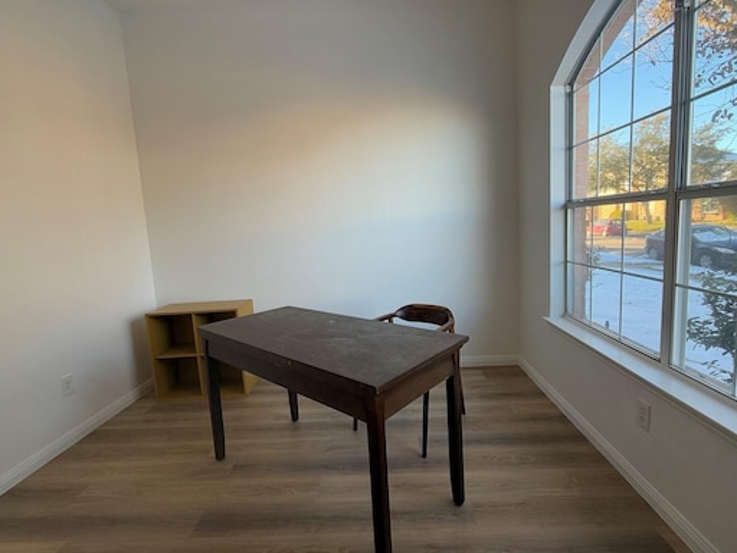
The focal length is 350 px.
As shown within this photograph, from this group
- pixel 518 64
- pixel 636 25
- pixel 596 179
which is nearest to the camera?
pixel 636 25

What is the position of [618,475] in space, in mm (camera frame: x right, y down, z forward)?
(1200, 952, 1683)

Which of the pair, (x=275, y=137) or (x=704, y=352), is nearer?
(x=704, y=352)

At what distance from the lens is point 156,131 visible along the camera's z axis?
287 centimetres

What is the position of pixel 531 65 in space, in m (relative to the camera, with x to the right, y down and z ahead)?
(1.16, -1.49, 2.42)

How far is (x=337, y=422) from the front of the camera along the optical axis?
7.64 feet

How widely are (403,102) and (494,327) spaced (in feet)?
6.54

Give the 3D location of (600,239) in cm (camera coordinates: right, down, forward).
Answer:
(137, -22, 203)

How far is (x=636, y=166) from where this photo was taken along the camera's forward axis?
5.61 ft

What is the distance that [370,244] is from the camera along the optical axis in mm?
2928

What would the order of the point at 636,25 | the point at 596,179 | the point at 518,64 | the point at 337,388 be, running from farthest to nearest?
the point at 518,64, the point at 596,179, the point at 636,25, the point at 337,388

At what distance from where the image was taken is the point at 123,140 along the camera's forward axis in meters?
2.76

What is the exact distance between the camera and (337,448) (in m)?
2.04

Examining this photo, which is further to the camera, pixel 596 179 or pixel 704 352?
pixel 596 179

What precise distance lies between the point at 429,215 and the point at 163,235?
2237mm

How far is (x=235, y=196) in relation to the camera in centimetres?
292

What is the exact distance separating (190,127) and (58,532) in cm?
265

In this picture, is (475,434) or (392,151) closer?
(475,434)

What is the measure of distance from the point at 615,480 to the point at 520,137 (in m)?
2.30

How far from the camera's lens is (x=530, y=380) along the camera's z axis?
2.70 m

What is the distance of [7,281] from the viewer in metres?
1.92

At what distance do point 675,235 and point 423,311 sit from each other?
1373mm

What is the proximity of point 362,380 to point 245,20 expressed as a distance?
2.97m
